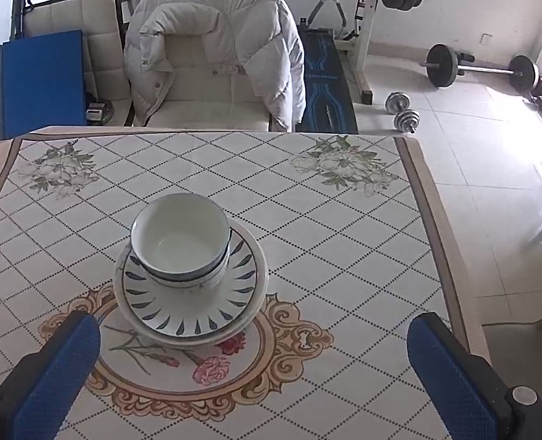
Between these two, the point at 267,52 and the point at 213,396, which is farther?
the point at 267,52

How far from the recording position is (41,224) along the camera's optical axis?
55.7 centimetres

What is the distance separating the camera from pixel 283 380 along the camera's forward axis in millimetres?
445

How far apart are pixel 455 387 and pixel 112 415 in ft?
1.47

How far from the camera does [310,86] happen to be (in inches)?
69.51

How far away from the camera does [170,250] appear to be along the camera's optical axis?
17.49 inches

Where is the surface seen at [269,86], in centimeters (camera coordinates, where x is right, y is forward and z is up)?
(-0.3, 112.3, 42.0)

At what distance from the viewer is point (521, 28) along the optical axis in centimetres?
205.3

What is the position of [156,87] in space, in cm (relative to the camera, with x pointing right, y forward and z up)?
(-37.9, 115.0, 44.2)

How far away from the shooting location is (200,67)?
1.15 metres

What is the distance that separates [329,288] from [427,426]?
0.24m

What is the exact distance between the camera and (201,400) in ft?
1.39

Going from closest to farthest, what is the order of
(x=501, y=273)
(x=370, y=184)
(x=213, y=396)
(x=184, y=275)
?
(x=184, y=275) < (x=213, y=396) < (x=370, y=184) < (x=501, y=273)

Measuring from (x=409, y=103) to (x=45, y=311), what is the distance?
1940mm

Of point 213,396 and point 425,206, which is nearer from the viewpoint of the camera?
point 213,396

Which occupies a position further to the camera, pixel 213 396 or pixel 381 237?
pixel 381 237

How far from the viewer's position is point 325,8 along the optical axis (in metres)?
1.99

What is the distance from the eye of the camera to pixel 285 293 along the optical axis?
20.38 inches

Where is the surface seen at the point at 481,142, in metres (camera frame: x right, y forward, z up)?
(1.225, 1.884, 0.435)

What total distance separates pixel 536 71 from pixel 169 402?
2.98 m

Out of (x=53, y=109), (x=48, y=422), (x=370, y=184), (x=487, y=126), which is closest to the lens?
(x=48, y=422)

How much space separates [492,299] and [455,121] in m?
1.13

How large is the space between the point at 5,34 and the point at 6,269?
0.95m
